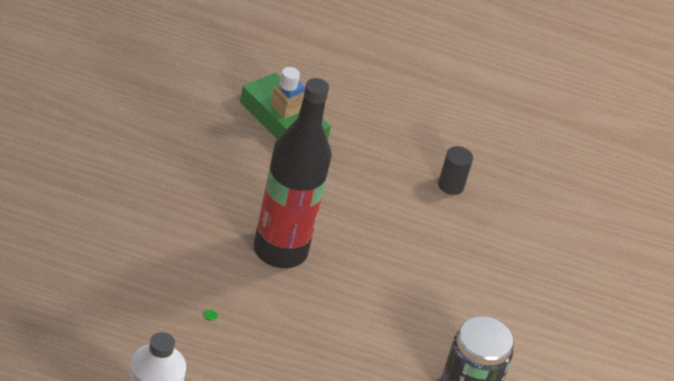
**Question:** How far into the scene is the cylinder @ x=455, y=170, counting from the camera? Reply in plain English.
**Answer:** The cylinder @ x=455, y=170 is at a depth of 3.02 m.

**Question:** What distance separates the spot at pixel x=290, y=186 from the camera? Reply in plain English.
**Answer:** The estimated depth of the spot at pixel x=290, y=186 from the camera is 2.79 m.

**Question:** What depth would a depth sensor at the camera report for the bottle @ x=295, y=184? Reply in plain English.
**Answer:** The camera is separated from the bottle @ x=295, y=184 by 2.78 m.

